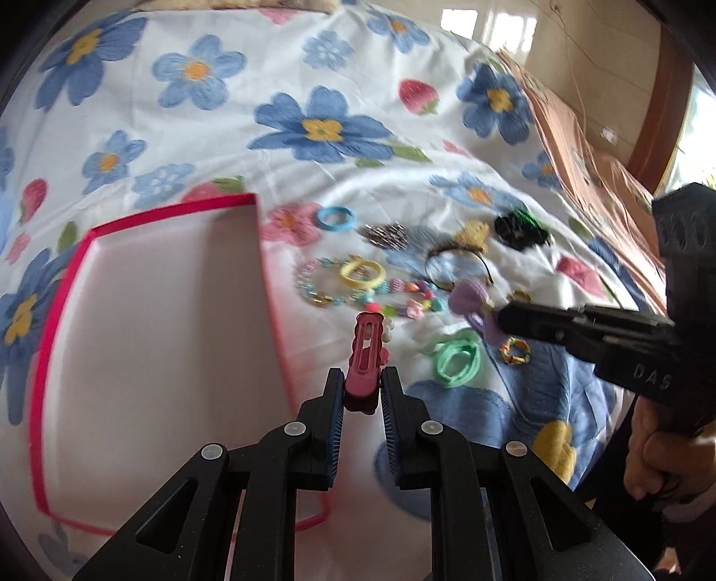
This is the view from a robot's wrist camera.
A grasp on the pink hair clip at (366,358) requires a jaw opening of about 17mm.
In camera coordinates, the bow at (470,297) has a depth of 155mm.
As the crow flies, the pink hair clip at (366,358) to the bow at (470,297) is 73mm.
